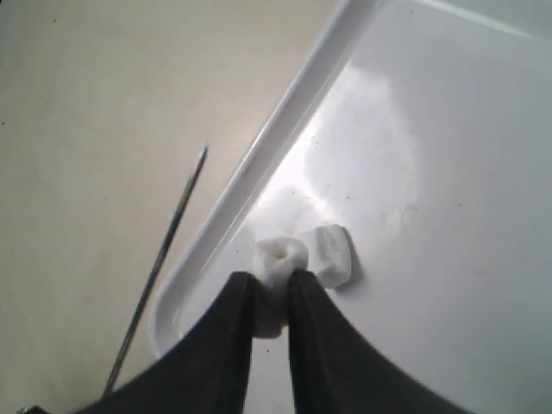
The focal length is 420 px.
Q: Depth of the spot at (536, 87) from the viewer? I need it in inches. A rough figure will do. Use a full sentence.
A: The distance between the lens and the spot at (536, 87) is 6 in.
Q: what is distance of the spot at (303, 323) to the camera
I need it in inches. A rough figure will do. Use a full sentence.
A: The camera is separated from the spot at (303, 323) by 4 in.
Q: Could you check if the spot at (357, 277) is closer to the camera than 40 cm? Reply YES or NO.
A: YES.
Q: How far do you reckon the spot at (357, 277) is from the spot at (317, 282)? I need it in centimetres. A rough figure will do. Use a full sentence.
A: A straight line from the spot at (357, 277) to the spot at (317, 282) would be 9 cm long.
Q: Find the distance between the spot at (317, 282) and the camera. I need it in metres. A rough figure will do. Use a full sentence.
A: The estimated depth of the spot at (317, 282) from the camera is 0.11 m.
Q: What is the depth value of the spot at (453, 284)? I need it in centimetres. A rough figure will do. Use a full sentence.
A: In this image, the depth of the spot at (453, 284) is roughly 17 cm.
